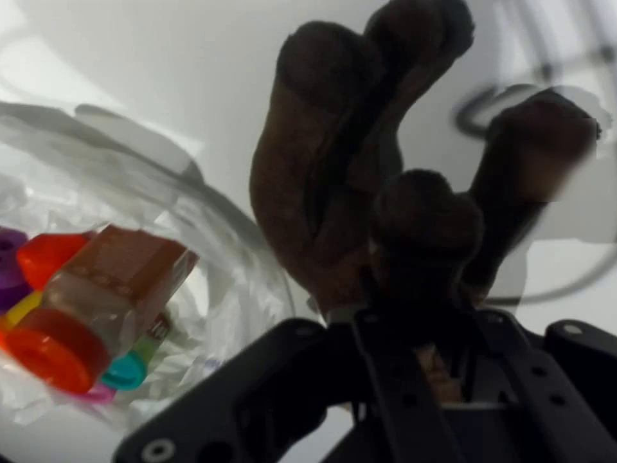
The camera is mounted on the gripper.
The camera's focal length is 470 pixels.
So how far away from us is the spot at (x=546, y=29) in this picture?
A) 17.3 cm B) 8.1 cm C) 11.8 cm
A) 17.3 cm
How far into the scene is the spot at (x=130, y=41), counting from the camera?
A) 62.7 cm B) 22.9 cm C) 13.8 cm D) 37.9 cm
B) 22.9 cm
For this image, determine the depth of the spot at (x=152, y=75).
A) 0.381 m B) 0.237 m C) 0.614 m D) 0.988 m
B) 0.237 m
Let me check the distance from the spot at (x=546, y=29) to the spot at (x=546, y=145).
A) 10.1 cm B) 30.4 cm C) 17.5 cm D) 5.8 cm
D) 5.8 cm
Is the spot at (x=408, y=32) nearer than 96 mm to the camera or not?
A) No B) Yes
A) No
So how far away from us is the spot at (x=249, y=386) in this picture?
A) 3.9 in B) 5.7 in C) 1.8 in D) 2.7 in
A) 3.9 in
